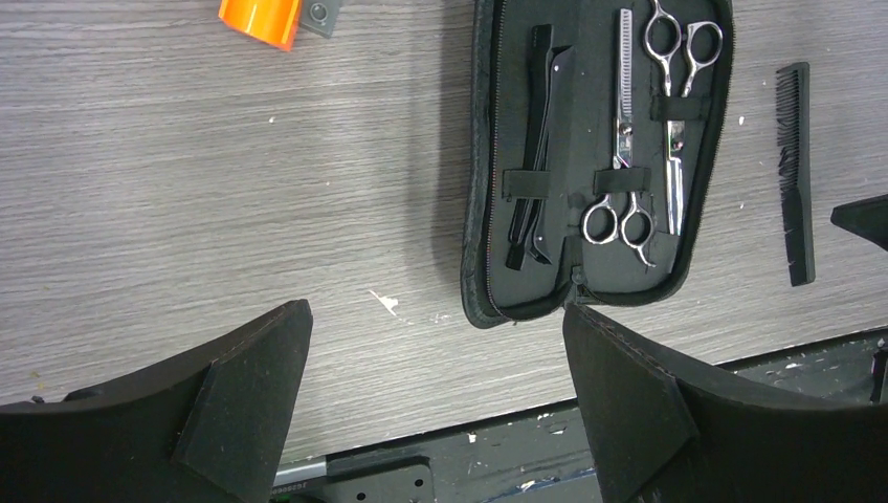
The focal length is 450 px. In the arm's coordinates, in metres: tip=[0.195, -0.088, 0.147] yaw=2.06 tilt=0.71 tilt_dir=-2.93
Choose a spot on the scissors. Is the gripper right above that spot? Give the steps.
Scissors: pixel (689, 83)
Spot straight below the gripper: (386, 240)
Error right in the picture ≈ 0.194 m
Error up in the picture ≈ 0.098 m
Picture right, in the arm's axes = (cos(yaw), sin(yaw)) = (cos(2.06), sin(2.06)) = (-0.470, 0.883)
Picture up, in the arm's axes = (-sin(yaw), cos(yaw)) = (-0.883, -0.470)
Move = error right × picture right + error up × picture up = 0.194 × (-0.470, 0.883) + 0.098 × (-0.883, -0.470) = (-0.178, 0.125) m
Goal = tip + move = (0.195, -0.088) + (-0.178, 0.125) = (0.017, 0.037) m
Length of the move = √((-0.178)² + 0.125²) = 0.218 m
Lined up (within 0.02 m)? 0.218 ≥ 0.02, so no
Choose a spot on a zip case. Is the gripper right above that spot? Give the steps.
Zip case: pixel (596, 136)
Spot straight below the gripper: (386, 240)
Error right in the picture ≈ 0.134 m
Error up in the picture ≈ 0.064 m
Picture right, in the arm's axes = (cos(yaw), sin(yaw)) = (cos(2.06), sin(2.06)) = (-0.470, 0.883)
Picture up, in the arm's axes = (-sin(yaw), cos(yaw)) = (-0.883, -0.470)
Move = error right × picture right + error up × picture up = 0.134 × (-0.470, 0.883) + 0.064 × (-0.883, -0.470) = (-0.119, 0.088) m
Goal = tip + move = (0.195, -0.088) + (-0.119, 0.088) = (0.076, 0.000) m
Length of the move = √((-0.119)² + 0.088²) = 0.148 m
Lined up (within 0.02 m)? 0.148 ≥ 0.02, so no
